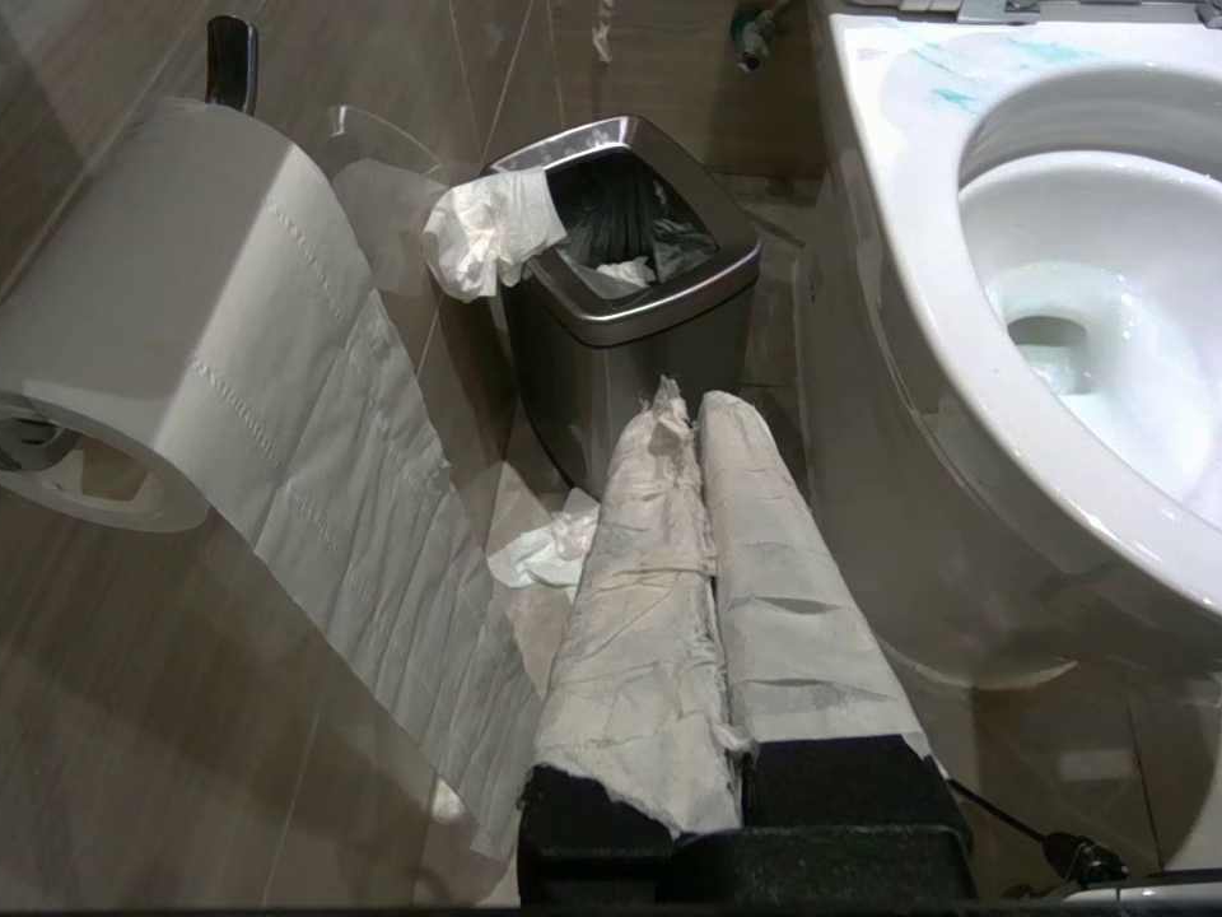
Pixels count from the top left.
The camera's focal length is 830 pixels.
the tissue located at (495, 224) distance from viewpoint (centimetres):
67
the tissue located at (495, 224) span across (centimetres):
11
